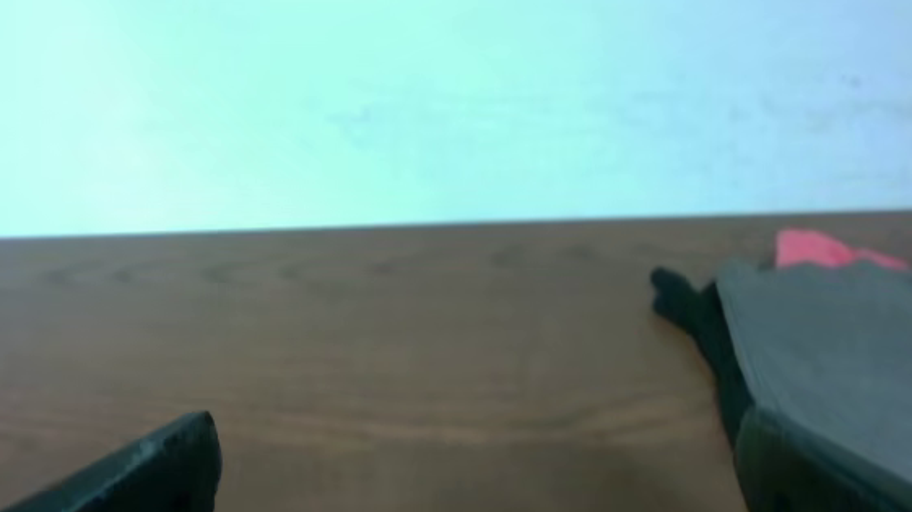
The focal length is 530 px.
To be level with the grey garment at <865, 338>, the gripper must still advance 26.3 centimeters.
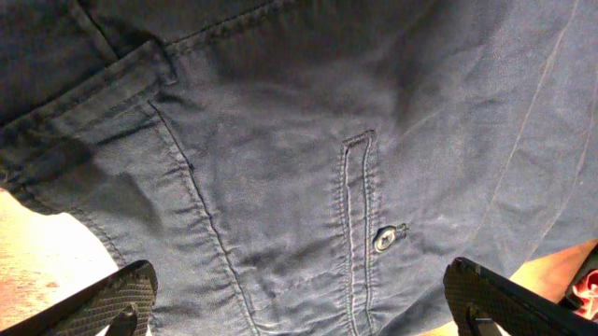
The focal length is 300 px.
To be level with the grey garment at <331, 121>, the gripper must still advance 4.3 centimeters.
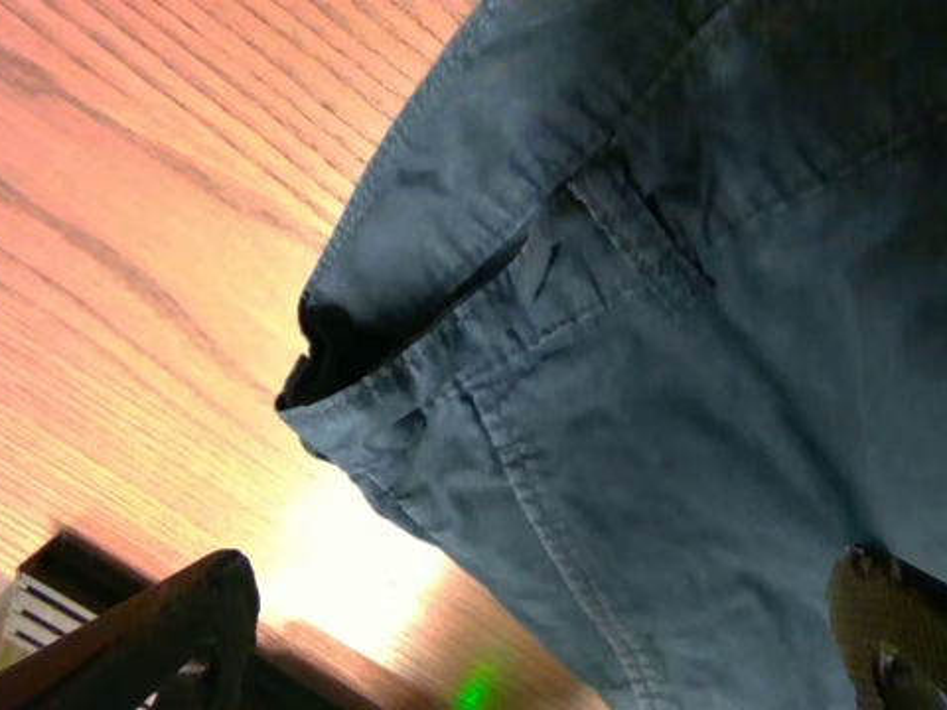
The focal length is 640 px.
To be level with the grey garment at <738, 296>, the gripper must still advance 7.8 centimeters.
